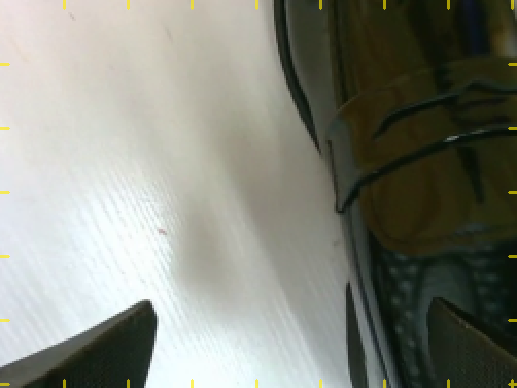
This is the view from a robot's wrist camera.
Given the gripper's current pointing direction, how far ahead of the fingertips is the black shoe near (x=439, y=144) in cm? 3.5
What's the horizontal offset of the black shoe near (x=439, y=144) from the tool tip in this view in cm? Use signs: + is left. -4.7
